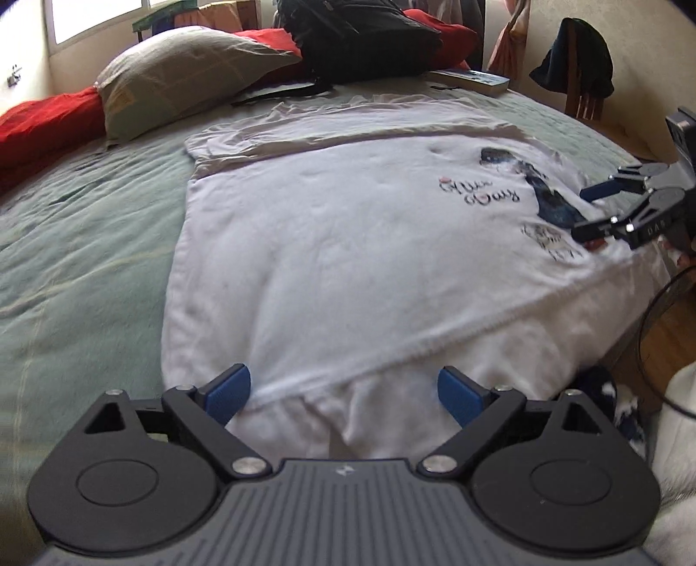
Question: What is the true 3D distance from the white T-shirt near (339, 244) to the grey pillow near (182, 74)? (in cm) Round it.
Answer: roughly 61 cm

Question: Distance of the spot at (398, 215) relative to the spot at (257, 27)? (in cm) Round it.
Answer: roughly 193 cm

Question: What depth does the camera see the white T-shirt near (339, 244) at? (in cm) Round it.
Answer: roughly 22 cm

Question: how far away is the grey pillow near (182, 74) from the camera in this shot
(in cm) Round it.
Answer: roughly 50 cm

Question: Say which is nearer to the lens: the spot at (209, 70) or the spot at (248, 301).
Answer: the spot at (248, 301)

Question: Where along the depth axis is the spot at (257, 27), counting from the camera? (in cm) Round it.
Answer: roughly 135 cm

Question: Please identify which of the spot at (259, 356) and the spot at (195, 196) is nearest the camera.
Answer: the spot at (259, 356)

